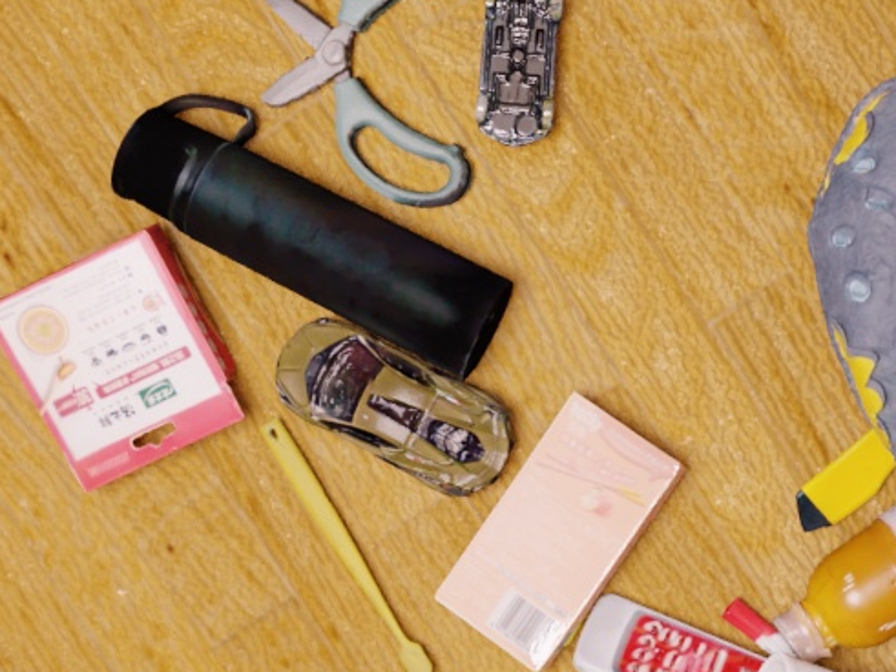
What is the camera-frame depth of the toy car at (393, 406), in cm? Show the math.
Edges: (283, 347), (506, 464)
Actual size across the view ≈ 15.6 cm
Apparent size = √((506 - 283)² + (464 - 347)²) = 252 px
Focal length ≈ 1670 px
Distance = focal length · actual size / apparent size = 1670 · 15.6 / 252 = 103.4 cm
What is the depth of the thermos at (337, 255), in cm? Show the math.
Edges: (134, 123), (494, 336)
Actual size across the view ≈ 25.4 cm
Apparent size = √((494 - 134)² + (336 - 123)²) = 418 px
Distance = focal length · actual size / apparent size = 1670 · 25.4 / 418 = 101.5 cm
